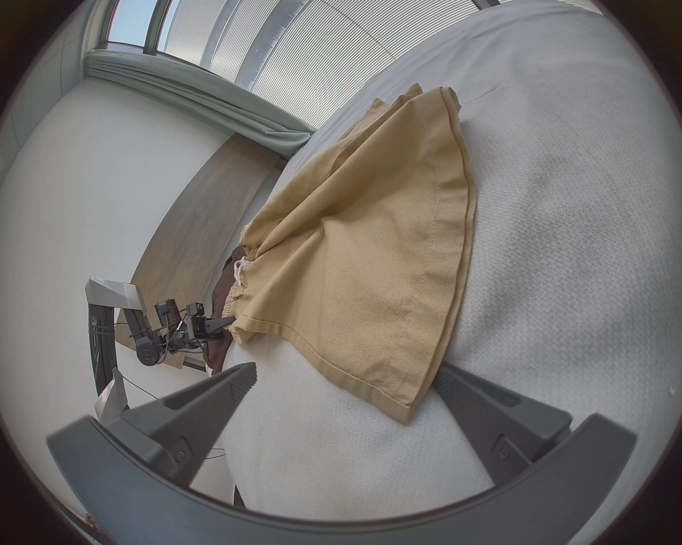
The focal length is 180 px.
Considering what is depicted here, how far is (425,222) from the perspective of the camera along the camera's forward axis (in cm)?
9.9

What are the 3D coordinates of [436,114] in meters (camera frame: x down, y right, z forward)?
(-0.101, 0.061, 0.086)

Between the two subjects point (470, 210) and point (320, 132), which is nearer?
point (470, 210)

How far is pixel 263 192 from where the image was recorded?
1108 mm

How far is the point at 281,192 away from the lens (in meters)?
0.22

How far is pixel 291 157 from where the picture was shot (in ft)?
3.85

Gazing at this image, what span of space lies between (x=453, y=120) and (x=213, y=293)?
0.65 metres

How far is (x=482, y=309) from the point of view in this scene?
0.06 meters

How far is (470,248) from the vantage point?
0.240ft

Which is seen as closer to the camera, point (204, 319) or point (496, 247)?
point (496, 247)

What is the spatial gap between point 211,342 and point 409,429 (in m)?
0.55

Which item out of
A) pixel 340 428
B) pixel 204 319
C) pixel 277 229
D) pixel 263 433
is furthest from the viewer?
pixel 204 319

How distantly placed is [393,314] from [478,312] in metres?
0.04

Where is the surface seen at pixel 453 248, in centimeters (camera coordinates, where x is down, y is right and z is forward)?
(-1.2, 5.4, 8.0)

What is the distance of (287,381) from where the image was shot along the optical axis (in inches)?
5.70

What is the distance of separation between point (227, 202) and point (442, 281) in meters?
1.21

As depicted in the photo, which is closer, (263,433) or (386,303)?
(386,303)

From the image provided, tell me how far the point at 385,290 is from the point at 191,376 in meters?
1.05

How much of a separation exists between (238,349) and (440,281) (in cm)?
36.2

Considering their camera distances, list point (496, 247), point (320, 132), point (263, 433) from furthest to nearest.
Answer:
point (320, 132), point (263, 433), point (496, 247)

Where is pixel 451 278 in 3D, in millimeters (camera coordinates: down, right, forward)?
(2, 50, 75)

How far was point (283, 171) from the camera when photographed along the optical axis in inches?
43.89

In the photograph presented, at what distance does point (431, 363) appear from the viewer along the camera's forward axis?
6.9cm
